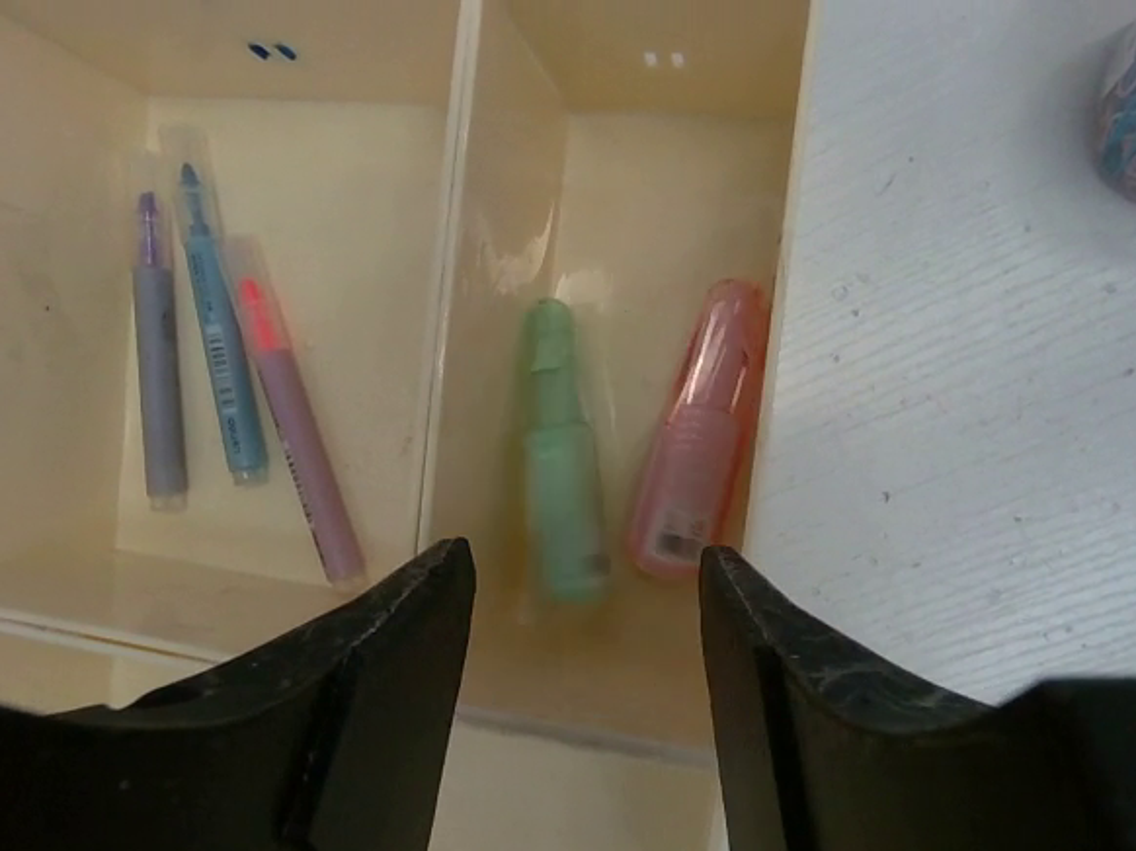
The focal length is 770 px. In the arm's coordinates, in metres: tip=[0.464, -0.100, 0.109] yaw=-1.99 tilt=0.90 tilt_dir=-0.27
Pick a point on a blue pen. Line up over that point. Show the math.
Blue pen: at (221, 342)
Spot straight below the gripper: (638, 535)
Gap right in the picture ≈ -0.135 m
Gap up in the picture ≈ 0.060 m
Picture right, in the arm's axes = (cos(yaw), sin(yaw)) = (cos(-1.99), sin(-1.99)) = (-0.407, -0.913)
Picture up, in the arm's axes = (-sin(yaw), cos(yaw)) = (0.913, -0.407)
Move = gap right × picture right + gap up × picture up = -0.135 × (-0.407, -0.913) + 0.060 × (0.913, -0.407) = (0.110, 0.099) m
Target = tip + move = (0.464, -0.100) + (0.110, 0.099) = (0.574, -0.001) m
Length of the move = √(0.110² + 0.099²) = 0.148 m
Lined up to begin with (within 0.02 m)? 0.148 ≥ 0.02, so no
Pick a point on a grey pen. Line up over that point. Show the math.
Grey pen: at (159, 360)
Spot straight below the gripper: (638, 535)
Gap right in the picture ≈ -0.162 m
Gap up in the picture ≈ 0.056 m
Picture right, in the arm's axes = (cos(yaw), sin(yaw)) = (cos(-1.99), sin(-1.99)) = (-0.407, -0.913)
Picture up, in the arm's axes = (-sin(yaw), cos(yaw)) = (0.913, -0.407)
Move = gap right × picture right + gap up × picture up = -0.162 × (-0.407, -0.913) + 0.056 × (0.913, -0.407) = (0.117, 0.125) m
Target = tip + move = (0.464, -0.100) + (0.117, 0.125) = (0.581, 0.025) m
Length of the move = √(0.117² + 0.125²) = 0.171 m
Lined up to begin with (within 0.02 m)? 0.171 ≥ 0.02, so no
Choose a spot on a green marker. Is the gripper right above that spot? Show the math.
Green marker: at (563, 467)
Spot straight below the gripper: (638, 535)
Gap right in the picture ≈ -0.022 m
Gap up in the picture ≈ 0.020 m
Picture right, in the arm's axes = (cos(yaw), sin(yaw)) = (cos(-1.99), sin(-1.99)) = (-0.407, -0.913)
Picture up, in the arm's axes = (-sin(yaw), cos(yaw)) = (0.913, -0.407)
Move = gap right × picture right + gap up × picture up = -0.022 × (-0.407, -0.913) + 0.020 × (0.913, -0.407) = (0.027, 0.012) m
Target = tip + move = (0.464, -0.100) + (0.027, 0.012) = (0.491, -0.088) m
Length of the move = √(0.027² + 0.012²) = 0.030 m
Lined up (within 0.02 m)? 0.030 ≥ 0.02, so no
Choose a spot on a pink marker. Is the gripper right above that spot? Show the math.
Pink marker: at (693, 455)
Spot straight below the gripper: (638, 535)
Gap right in the picture ≈ 0.016 m
Gap up in the picture ≈ 0.023 m
Picture right, in the arm's axes = (cos(yaw), sin(yaw)) = (cos(-1.99), sin(-1.99)) = (-0.407, -0.913)
Picture up, in the arm's axes = (-sin(yaw), cos(yaw)) = (0.913, -0.407)
Move = gap right × picture right + gap up × picture up = 0.016 × (-0.407, -0.913) + 0.023 × (0.913, -0.407) = (0.014, -0.024) m
Target = tip + move = (0.464, -0.100) + (0.014, -0.024) = (0.478, -0.124) m
Length of the move = √(0.014² + (-0.024)²) = 0.028 m
Lined up (within 0.02 m)? 0.028 ≥ 0.02, so no
